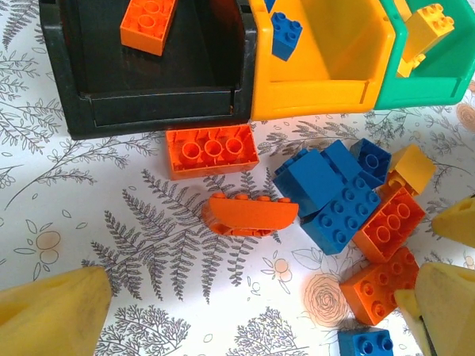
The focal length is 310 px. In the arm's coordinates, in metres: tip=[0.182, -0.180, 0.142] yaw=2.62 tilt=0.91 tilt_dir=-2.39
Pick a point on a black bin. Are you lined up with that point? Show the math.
Black bin: at (158, 106)
Where the gripper would land, going straight down: (194, 289)
Gap right in the image ≈ -0.037 m
Gap up in the image ≈ 0.111 m
Image right, in the arm's axes = (cos(yaw), sin(yaw)) = (cos(2.62), sin(2.62)) = (-0.867, 0.498)
Image up, in the arm's axes = (-sin(yaw), cos(yaw)) = (-0.498, -0.867)
Move = gap right · image right + gap up · image up = -0.037 · (-0.867, 0.498) + 0.111 · (-0.498, -0.867) = (-0.023, -0.115) m
Goal = tip + move = (0.182, -0.180) + (-0.023, -0.115) = (0.159, -0.295) m
Distance to move = √((-0.023)² + (-0.115)²) = 0.117 m
Lined up (within 0.02 m)? 0.117 ≥ 0.02, so no
